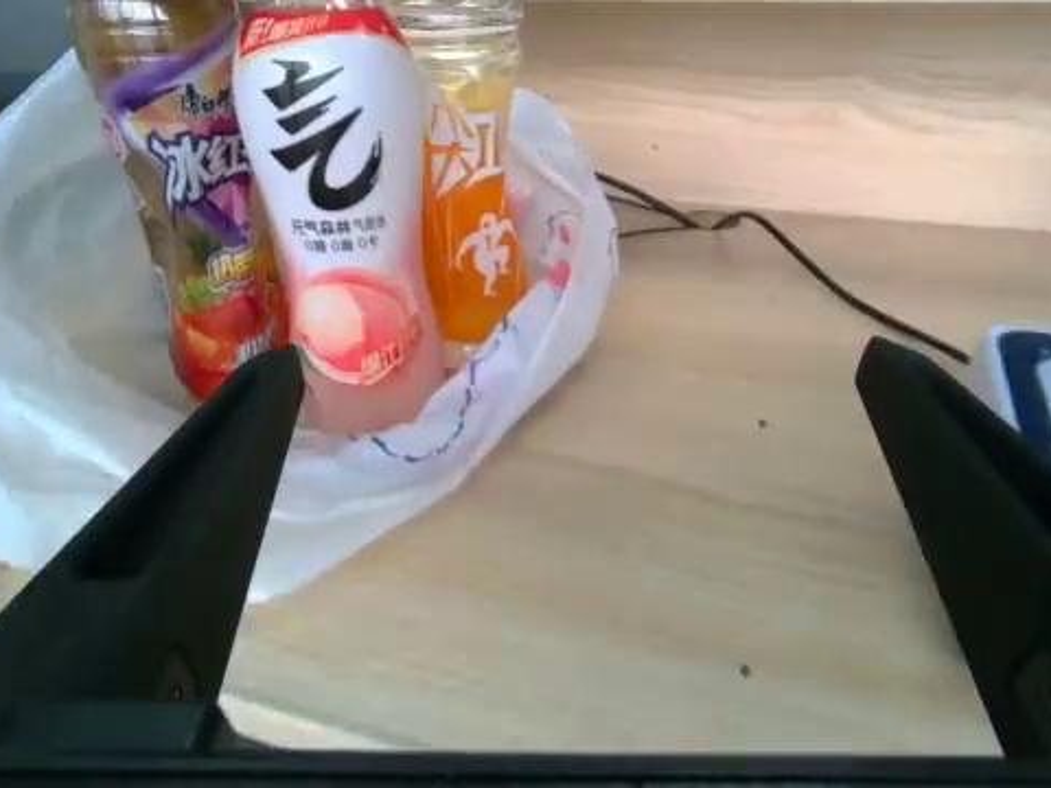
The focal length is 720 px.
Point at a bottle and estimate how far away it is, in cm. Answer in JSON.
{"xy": [329, 84], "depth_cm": 23.9}
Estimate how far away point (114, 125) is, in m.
0.29
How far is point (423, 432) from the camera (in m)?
0.31
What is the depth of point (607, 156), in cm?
61.0
